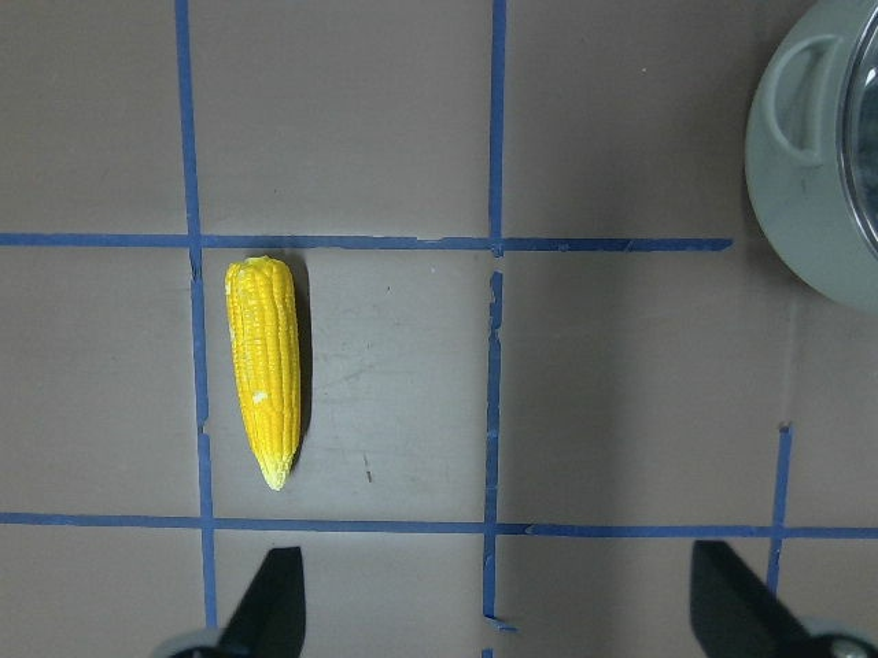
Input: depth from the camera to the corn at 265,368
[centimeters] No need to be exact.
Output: 48 centimeters
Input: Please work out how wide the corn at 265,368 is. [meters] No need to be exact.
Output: 0.05 meters
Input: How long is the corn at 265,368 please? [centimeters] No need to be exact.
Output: 18 centimeters
